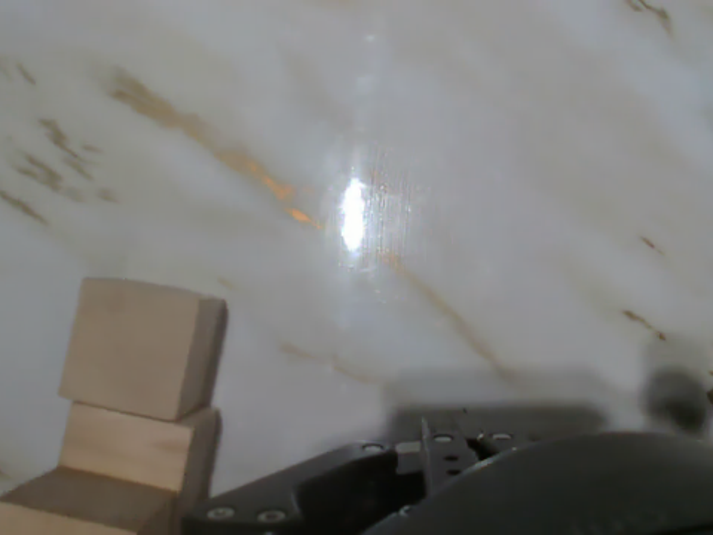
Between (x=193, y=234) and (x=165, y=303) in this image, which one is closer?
(x=165, y=303)

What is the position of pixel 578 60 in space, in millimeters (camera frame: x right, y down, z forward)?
(103, -96, 316)

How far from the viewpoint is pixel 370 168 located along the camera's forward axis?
31.5 centimetres

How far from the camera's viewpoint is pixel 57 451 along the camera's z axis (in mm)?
313

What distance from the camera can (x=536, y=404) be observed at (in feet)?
1.01

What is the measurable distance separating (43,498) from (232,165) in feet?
0.54

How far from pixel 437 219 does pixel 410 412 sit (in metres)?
0.09

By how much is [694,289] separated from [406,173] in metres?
0.14

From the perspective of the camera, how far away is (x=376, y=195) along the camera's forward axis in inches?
12.38

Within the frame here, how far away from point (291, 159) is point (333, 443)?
134 millimetres

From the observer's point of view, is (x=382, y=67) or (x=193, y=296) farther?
(x=382, y=67)

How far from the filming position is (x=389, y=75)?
31.7cm

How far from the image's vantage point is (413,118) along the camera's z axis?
1.036 ft

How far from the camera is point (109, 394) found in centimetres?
26.3

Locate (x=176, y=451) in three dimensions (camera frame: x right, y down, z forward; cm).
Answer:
(-7.1, 7.2, 26.2)

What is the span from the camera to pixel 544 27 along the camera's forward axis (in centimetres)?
31.7

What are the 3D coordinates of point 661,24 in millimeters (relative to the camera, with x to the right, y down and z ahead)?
(140, -112, 316)

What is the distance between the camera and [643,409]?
1.002ft

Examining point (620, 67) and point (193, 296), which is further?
point (620, 67)

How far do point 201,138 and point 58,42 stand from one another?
0.278 feet

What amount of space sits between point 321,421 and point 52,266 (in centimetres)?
14.7
